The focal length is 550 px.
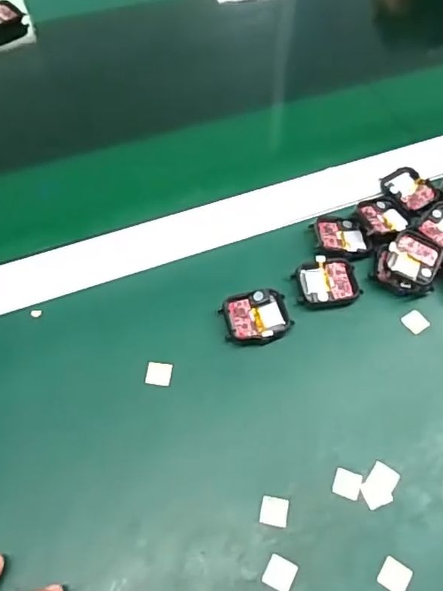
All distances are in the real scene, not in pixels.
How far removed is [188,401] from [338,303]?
0.130 meters

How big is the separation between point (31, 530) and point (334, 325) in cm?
23.3

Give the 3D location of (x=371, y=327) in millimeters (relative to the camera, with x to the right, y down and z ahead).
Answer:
(109, 23, 394)

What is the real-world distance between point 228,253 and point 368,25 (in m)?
1.155

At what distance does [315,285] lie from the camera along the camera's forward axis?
0.404 m

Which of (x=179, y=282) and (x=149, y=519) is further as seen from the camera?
(x=179, y=282)

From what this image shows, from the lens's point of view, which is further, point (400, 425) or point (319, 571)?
point (400, 425)

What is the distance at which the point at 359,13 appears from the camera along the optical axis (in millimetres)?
1303

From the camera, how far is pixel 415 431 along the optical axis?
0.355 meters

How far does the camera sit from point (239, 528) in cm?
32.4

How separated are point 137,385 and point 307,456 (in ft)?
0.396

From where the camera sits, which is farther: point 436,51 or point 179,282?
point 436,51

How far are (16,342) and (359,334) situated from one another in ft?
0.788

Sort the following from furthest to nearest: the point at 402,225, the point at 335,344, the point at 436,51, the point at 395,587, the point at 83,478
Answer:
the point at 436,51 > the point at 402,225 > the point at 335,344 > the point at 83,478 > the point at 395,587

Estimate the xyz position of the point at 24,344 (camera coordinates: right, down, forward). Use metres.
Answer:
(-0.134, 0.034, 0.382)

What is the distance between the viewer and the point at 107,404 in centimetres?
36.3

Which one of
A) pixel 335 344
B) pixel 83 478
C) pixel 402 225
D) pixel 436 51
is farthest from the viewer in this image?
pixel 436 51

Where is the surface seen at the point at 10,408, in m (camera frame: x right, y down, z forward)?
(-0.134, 0.072, 0.357)

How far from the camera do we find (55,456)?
1.132 feet

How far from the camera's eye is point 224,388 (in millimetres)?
370

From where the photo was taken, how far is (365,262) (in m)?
0.415

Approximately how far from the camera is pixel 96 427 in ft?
1.167

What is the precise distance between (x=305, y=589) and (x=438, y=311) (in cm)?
21.3
